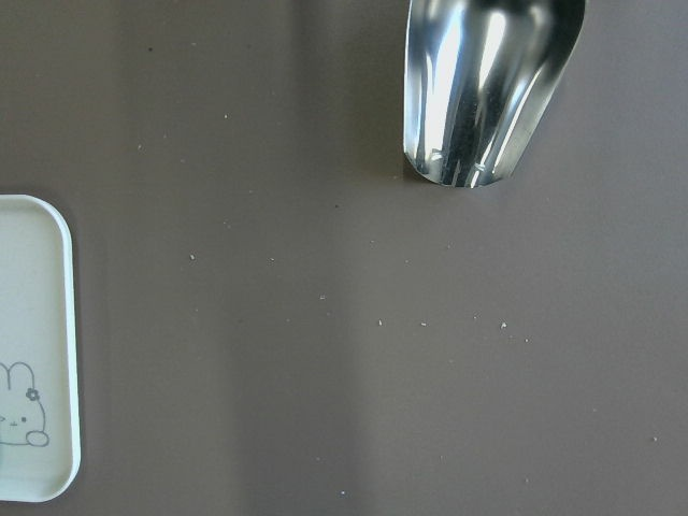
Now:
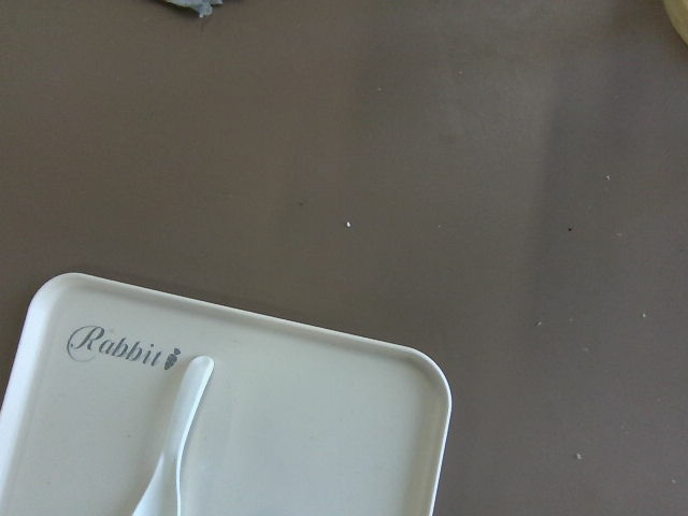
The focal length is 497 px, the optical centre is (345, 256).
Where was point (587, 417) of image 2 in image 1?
[194, 221]
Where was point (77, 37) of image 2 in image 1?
out of view
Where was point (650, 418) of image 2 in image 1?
[246, 209]
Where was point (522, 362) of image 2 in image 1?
[133, 186]
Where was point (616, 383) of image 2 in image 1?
[213, 185]
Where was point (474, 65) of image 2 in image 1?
out of view
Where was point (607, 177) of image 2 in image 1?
out of view
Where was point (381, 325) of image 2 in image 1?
[8, 182]
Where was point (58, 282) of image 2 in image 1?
out of view
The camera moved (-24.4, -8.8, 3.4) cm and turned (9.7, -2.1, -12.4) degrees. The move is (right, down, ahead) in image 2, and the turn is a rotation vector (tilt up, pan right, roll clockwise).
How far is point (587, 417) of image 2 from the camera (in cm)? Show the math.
In image 1: (194, 221)
Lens distortion: small
Corrected for the turn = (194, 221) rotated by (-9.7, 2.1, 12.4) degrees = (216, 275)
Shift in x = 216 - 587 = -371 px
Pixels from centre = 216 - 345 = -129 px
Depth = (focal length × move right - pixels from centre × move ahead) / shift = (497 × (-24.4) - (-129) × 3.4) / (-371) = (-12126.8 - (-438.6)) / (-371) = -11688.2 / (-371) = 31.5 cm
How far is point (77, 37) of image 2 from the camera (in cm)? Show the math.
In image 1: out of view, so can't triangulate
Depth by eye ≈ 40.4 cm
